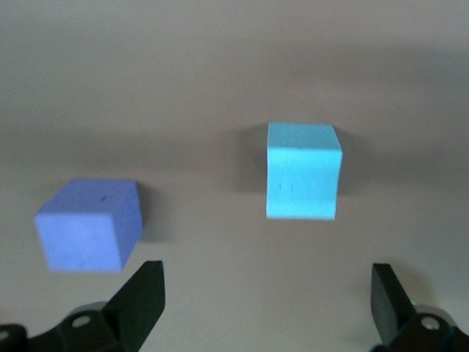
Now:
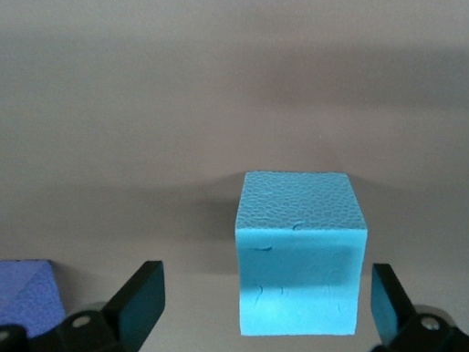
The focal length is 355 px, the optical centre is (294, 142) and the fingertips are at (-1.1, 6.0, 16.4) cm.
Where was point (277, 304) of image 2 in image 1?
[290, 196]
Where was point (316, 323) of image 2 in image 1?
[311, 209]
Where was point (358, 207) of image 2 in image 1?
[338, 143]
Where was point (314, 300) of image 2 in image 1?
[311, 195]
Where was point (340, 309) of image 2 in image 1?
[326, 201]
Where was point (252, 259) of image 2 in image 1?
[276, 166]
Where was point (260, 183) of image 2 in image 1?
[278, 128]
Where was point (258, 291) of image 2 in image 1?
[279, 187]
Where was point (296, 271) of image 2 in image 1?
[301, 175]
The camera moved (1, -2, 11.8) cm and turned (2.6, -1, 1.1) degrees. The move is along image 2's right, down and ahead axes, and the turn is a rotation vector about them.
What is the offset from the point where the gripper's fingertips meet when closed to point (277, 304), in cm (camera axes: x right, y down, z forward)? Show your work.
Match in image 1: (290, 196)
Lens distortion: small
Without the rotation = (290, 196) rotated by (-2.6, 1, -1.1) degrees = (297, 213)
Shift in y = 213 - 304 = -91 px
Pixels from centre = 213 - 142 = 71 px
Depth = (focal length * move down - pixels from centre * move ahead) / shift = (355 * (-2) - 71 * 11.8) / (-91) = (-710 - 837.8) / (-91) = -1547.8 / (-91) = 17.0 cm
Right of the camera = (x - centre x) * depth / focal length = (277 - 294) * 17.0 / 355 = -0.8 cm
Down from the camera = (y - centre y) * depth / focal length = (304 - 142) * 17.0 / 355 = 7.8 cm
From the fingertips = (right, down, depth) - fingertips = (-0.8, 7.8, 17.0) - (-1.1, 6.0, 16.4) = (0.3, 1.8, 0.6) cm
Would the fingertips close on that exact spot? no
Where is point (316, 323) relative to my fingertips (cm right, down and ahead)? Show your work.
Match in image 1: (311, 209)
Lens distortion: small
Without the rotation = (311, 209) rotated by (-2.6, 1, -1.1) degrees = (319, 226)
Shift in y = 226 - 323 = -97 px
Pixels from centre = 226 - 142 = 84 px
Depth = (focal length * move down - pixels from centre * move ahead) / shift = (355 * (-2) - 84 * 11.8) / (-97) = (-710 - 991.2) / (-97) = -1701.2 / (-97) = 17.5 cm
Right of the camera = (x - centre x) * depth / focal length = (316 - 294) * 17.5 / 355 = 1.1 cm
Down from the camera = (y - centre y) * depth / focal length = (323 - 142) * 17.5 / 355 = 8.9 cm
From the fingertips = (right, down, depth) - fingertips = (1.1, 8.9, 17.5) - (-1.1, 6.0, 16.4) = (2.2, 2.9, 1.1) cm
Would the fingertips close on that exact spot? no
